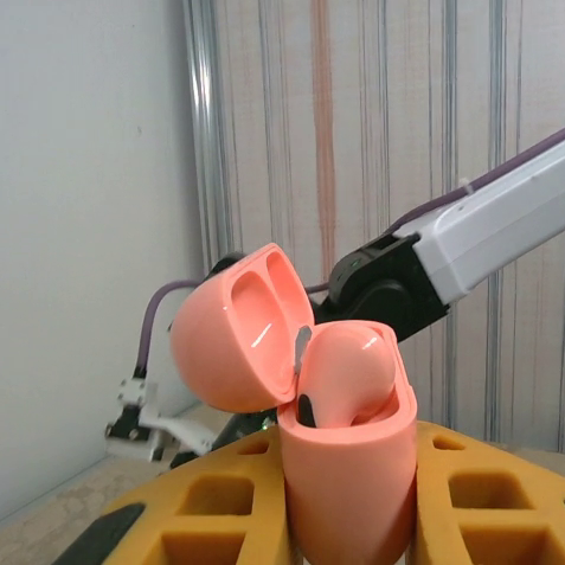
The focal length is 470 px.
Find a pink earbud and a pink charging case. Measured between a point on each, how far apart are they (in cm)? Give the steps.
Pink earbud: at (346, 378), depth: about 7.1 cm
Pink charging case: at (348, 475), depth: about 6.4 cm
Offset across the image: about 1.2 cm
Depth offset = 7.1 - 6.4 = 0.7 cm
Total distance = sqrt(offset across the image^2 + depth offset^2) = sqrt(1.2^2 + 0.7^2) = 1.4 cm
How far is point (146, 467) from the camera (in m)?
0.692
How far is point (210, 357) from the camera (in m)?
0.064
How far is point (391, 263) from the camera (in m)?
0.297
